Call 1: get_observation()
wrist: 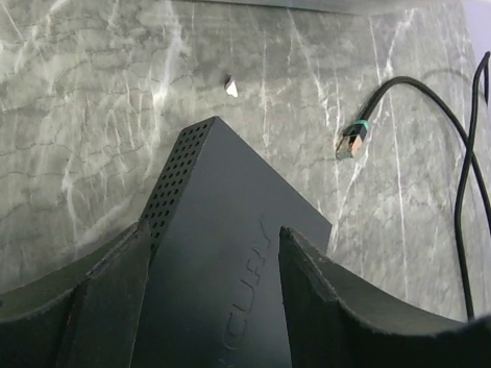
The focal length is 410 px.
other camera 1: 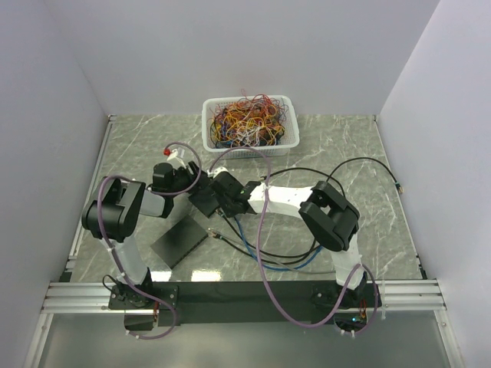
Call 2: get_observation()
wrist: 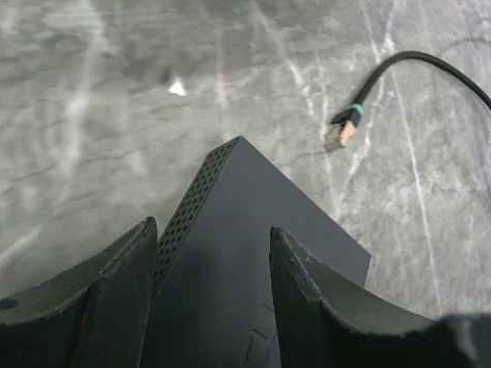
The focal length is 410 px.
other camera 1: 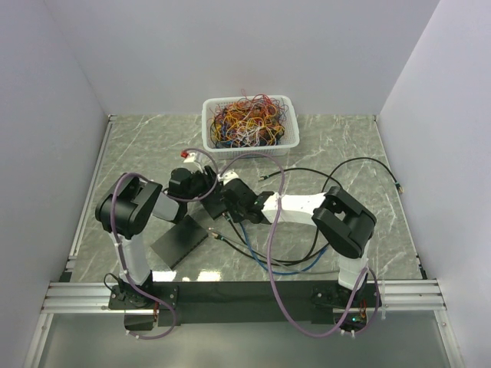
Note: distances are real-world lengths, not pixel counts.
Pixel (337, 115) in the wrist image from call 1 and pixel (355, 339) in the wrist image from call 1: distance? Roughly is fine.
~27 centimetres

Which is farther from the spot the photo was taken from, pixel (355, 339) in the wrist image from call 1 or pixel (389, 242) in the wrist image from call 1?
Pixel (389, 242) in the wrist image from call 1 is the more distant one.

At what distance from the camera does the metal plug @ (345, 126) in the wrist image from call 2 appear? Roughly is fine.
26 centimetres or so.

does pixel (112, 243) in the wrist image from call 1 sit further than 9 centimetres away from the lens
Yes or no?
Yes

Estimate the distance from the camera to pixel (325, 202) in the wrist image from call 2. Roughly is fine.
That's 25 centimetres.

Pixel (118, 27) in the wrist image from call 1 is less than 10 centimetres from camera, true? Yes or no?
No

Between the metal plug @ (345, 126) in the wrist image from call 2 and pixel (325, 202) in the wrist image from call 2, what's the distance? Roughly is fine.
About 5 centimetres apart.

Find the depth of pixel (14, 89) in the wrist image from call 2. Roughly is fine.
Maybe 15 centimetres.

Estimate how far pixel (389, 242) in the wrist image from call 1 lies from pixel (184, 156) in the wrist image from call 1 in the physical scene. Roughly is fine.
Looks like 23 centimetres.

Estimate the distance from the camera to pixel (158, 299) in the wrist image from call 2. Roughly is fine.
14 centimetres.

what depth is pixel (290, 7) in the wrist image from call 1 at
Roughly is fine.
Roughly 29 centimetres from the viewpoint.

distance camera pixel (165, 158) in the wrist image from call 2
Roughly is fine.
About 18 centimetres.

